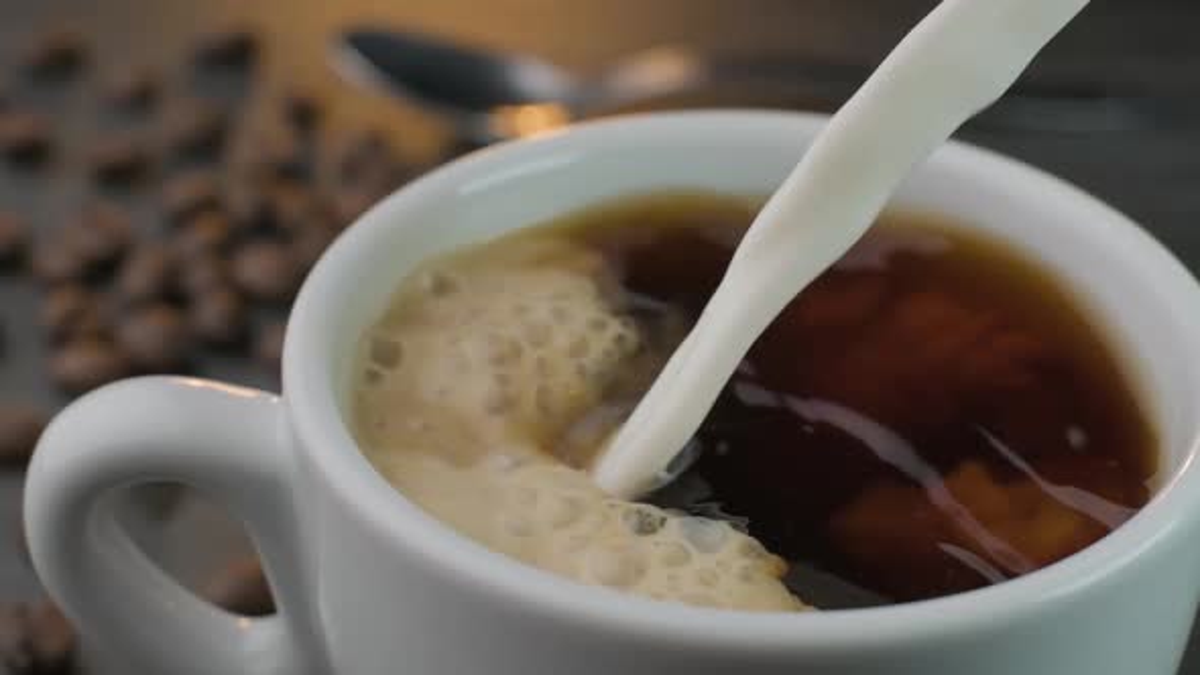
Among the metal spoon seen at x=676, y=72 and the coffee bean seen at x=88, y=364, which one is larger lengthwise?
=> the metal spoon
the coffee bean seen at x=88, y=364 or the metal spoon seen at x=676, y=72 nearer to camera
=> the coffee bean
